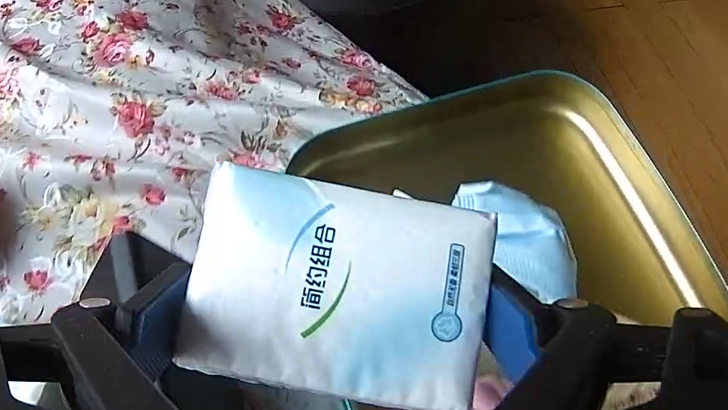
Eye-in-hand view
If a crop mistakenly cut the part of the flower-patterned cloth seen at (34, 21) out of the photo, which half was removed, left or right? left
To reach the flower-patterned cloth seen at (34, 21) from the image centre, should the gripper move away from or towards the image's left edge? towards
